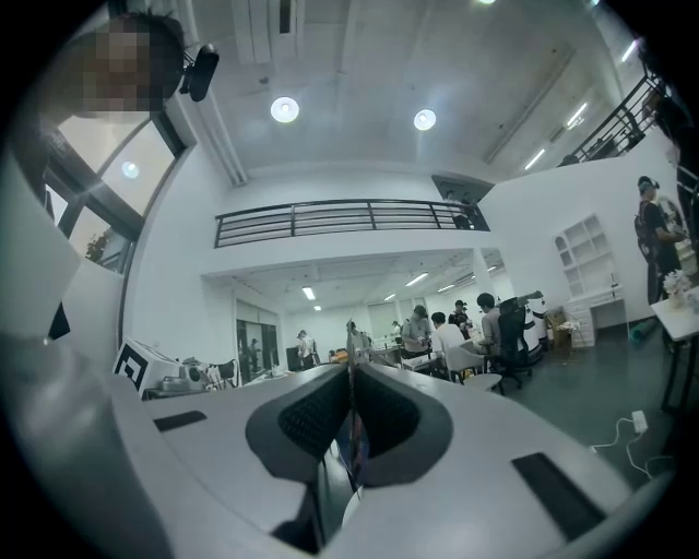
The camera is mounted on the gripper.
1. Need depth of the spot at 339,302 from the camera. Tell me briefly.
Looking through the camera, the spot at 339,302 is about 690.8 centimetres away.
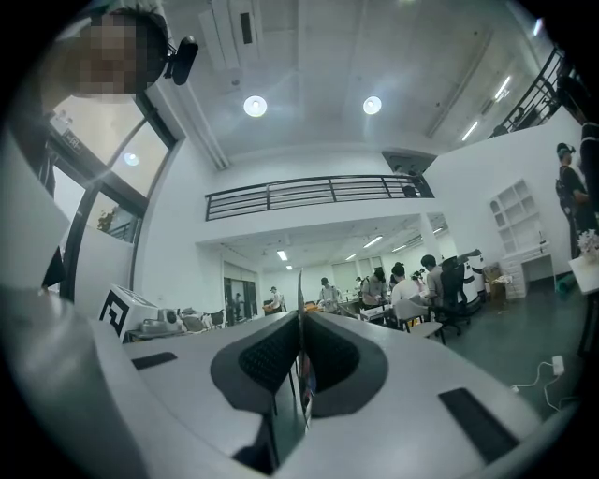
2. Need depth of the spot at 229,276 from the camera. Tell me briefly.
Looking through the camera, the spot at 229,276 is about 478.4 centimetres away.
